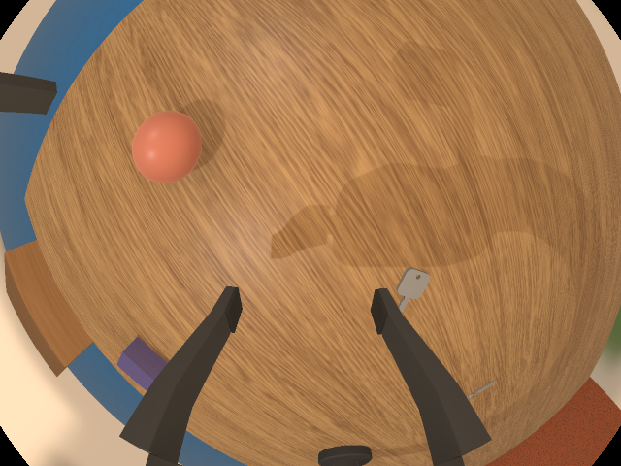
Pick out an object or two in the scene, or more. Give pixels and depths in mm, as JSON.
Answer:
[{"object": "ball", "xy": [167, 147], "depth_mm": 105}, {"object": "block", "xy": [141, 363], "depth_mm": 174}, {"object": "key", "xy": [411, 285], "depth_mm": 165}]

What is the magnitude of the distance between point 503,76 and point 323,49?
0.170 metres

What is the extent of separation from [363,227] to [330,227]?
24 mm

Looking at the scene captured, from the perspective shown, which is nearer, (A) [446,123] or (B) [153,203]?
(A) [446,123]

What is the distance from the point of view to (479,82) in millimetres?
125

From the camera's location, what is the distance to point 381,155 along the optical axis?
0.479ft

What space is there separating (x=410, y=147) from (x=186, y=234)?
18.2 centimetres

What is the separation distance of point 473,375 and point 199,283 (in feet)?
1.114

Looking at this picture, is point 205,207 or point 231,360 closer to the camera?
point 205,207

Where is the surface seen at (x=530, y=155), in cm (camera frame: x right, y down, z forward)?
(21.2, -7.4, 13.7)

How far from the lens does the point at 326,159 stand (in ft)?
0.485

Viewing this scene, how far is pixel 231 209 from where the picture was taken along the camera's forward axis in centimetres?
15.8

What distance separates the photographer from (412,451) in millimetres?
263

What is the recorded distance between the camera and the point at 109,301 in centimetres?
18.7

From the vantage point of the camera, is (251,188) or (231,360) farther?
(231,360)

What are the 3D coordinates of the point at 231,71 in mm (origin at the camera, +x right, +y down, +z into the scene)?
(-59, -120, 132)

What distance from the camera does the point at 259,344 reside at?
0.614 feet

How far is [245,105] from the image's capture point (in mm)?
139
